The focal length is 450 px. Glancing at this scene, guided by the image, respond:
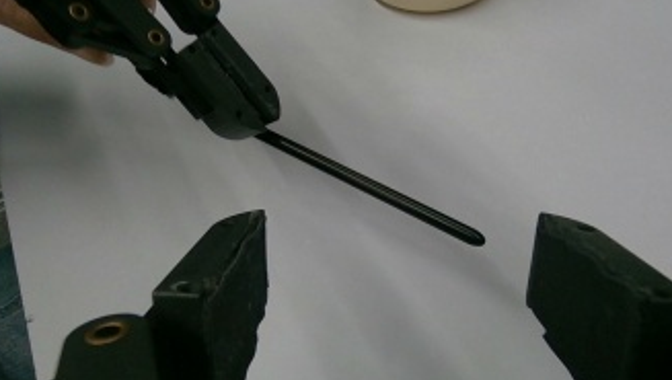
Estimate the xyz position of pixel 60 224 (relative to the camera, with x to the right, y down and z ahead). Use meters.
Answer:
(-0.146, 0.019, 0.242)

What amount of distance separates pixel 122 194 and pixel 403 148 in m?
0.156

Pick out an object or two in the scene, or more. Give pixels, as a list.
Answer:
- rod [372,185]

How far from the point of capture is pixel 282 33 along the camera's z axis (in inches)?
12.70

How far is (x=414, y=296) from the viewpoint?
0.191m

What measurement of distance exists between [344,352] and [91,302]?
0.399 feet

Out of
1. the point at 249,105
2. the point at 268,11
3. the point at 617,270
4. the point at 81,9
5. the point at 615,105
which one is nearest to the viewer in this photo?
the point at 617,270

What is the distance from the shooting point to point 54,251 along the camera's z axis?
23.1 centimetres

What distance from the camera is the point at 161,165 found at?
0.259 meters

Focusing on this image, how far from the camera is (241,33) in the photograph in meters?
0.329

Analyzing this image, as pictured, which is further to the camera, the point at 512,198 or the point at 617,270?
the point at 512,198

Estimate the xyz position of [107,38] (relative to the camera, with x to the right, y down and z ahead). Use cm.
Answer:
(-7.5, -5.0, 15.3)

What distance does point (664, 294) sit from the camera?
66 mm

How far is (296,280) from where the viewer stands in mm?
204

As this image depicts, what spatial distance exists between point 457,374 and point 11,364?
30.6 cm

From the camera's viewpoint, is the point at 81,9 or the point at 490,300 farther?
the point at 490,300

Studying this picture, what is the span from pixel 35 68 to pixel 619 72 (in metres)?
0.393

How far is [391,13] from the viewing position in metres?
0.321
